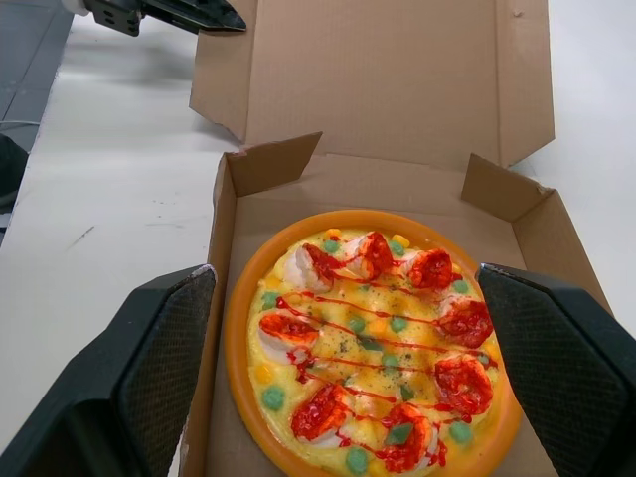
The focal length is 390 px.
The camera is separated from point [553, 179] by 36 cm.
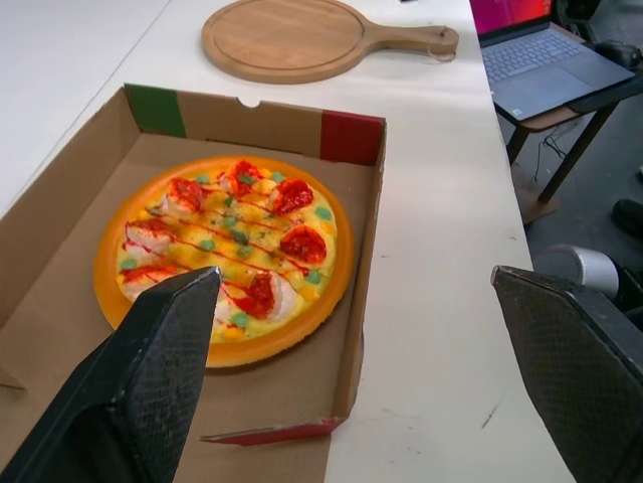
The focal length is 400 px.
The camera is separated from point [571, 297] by 7 cm.
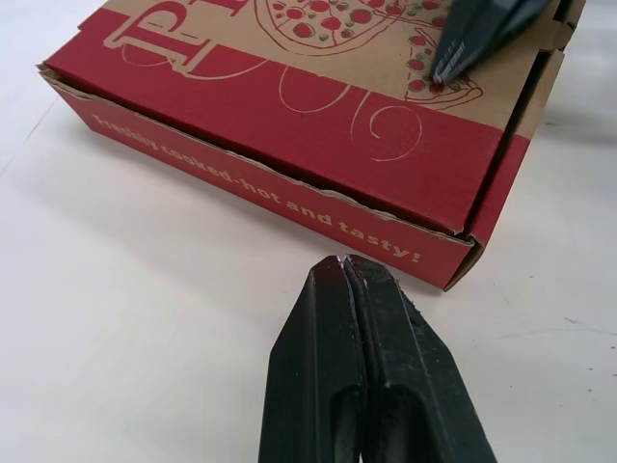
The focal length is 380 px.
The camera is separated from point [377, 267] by 8 cm.
